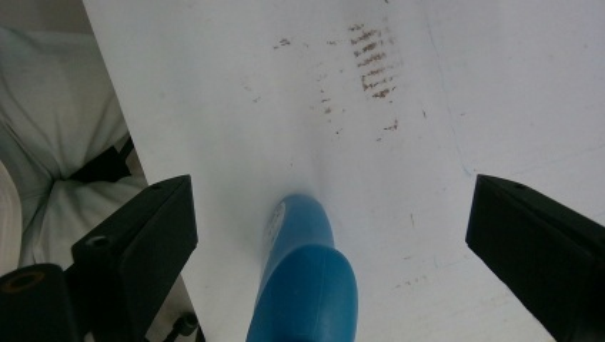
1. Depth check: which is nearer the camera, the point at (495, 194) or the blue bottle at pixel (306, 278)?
the point at (495, 194)
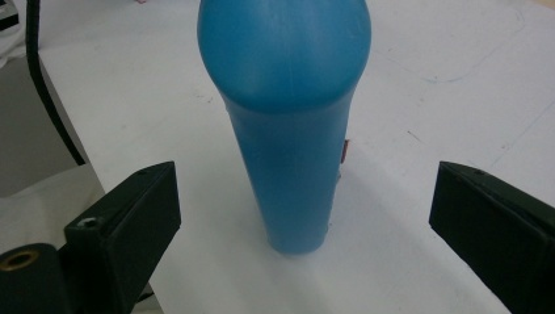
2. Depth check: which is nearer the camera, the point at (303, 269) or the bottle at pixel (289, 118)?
the bottle at pixel (289, 118)
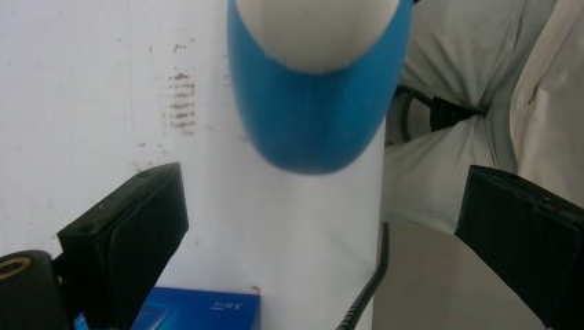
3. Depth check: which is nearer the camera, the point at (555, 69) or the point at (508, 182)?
the point at (508, 182)
